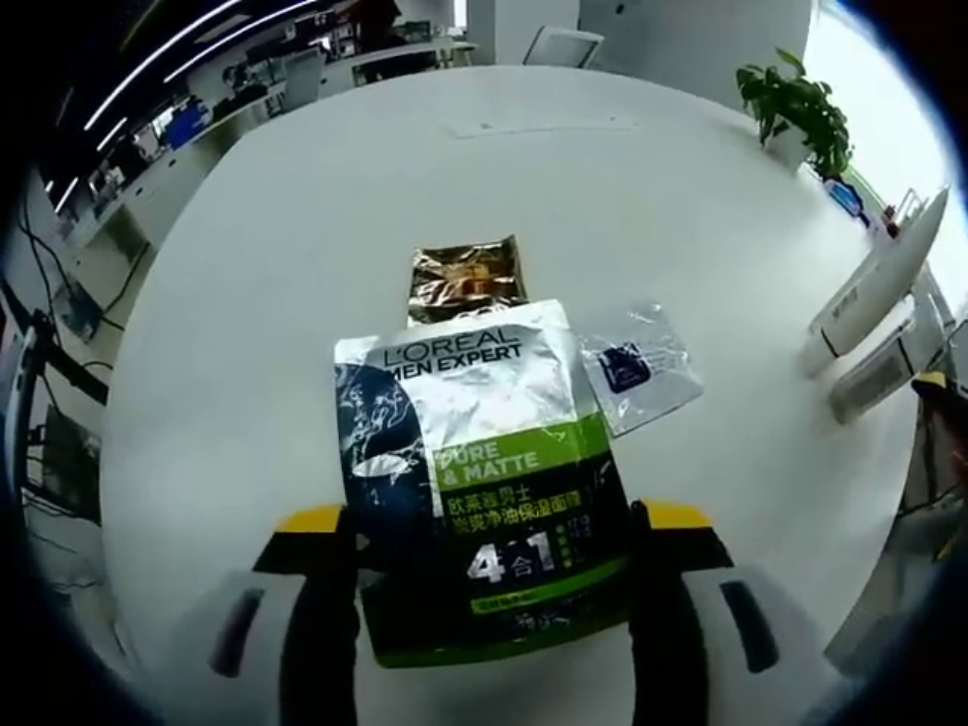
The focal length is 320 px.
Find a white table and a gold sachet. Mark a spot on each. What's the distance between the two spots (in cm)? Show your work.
White table: at (226, 348), depth: about 16.0 cm
Gold sachet: at (466, 279), depth: about 17.8 cm
Difference in the image plane: about 16.8 cm
Depth difference = 17.8 - 16.0 = 1.8 cm
Straight-line distance = sqrt(difference in the image plane^2 + depth difference^2) = sqrt(16.8^2 + 1.8^2) = 16.9 cm
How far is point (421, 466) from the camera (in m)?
0.127
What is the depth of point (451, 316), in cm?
16.5
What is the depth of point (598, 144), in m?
0.286
